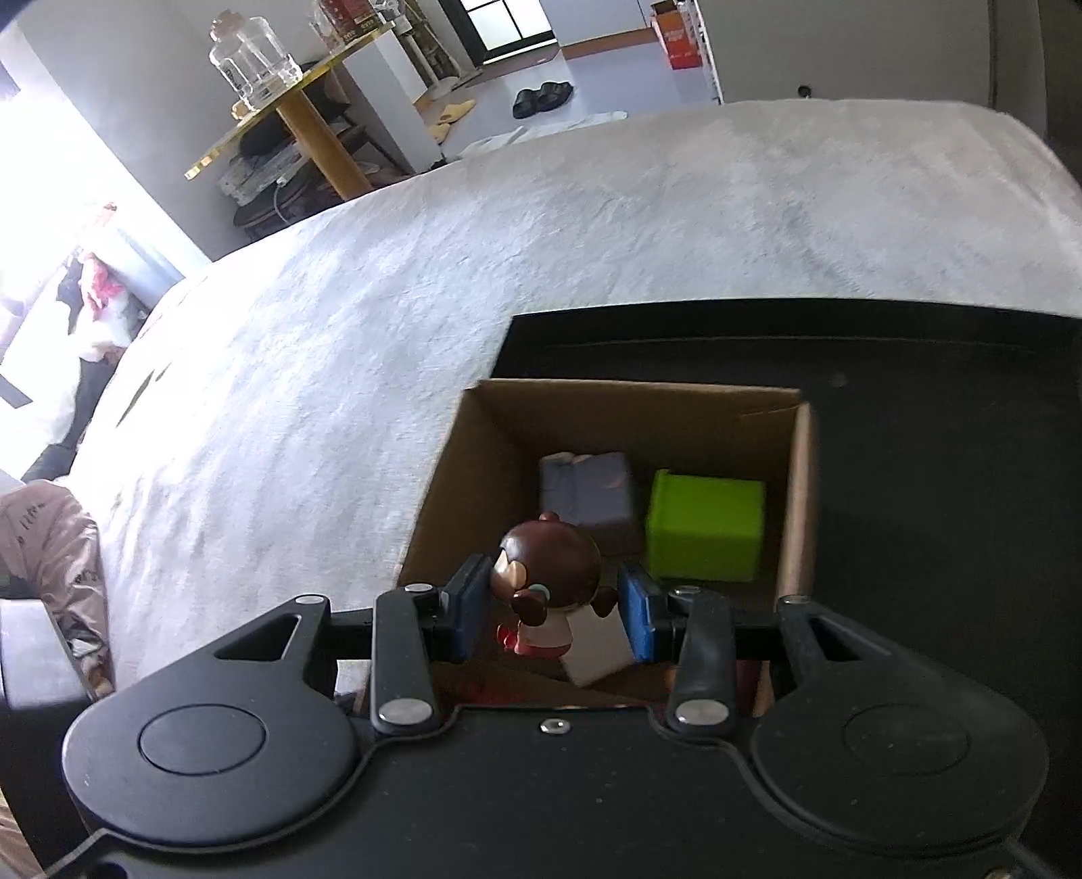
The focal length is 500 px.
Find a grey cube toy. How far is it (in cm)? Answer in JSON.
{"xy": [587, 489], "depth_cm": 22.5}
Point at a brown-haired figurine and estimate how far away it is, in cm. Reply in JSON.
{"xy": [546, 572], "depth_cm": 11.9}
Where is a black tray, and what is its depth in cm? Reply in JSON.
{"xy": [948, 413], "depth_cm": 21.5}
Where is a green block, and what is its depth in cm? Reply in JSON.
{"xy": [704, 526], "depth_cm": 19.0}
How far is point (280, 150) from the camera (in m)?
1.20
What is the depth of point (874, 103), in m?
0.38
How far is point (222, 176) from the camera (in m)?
1.20
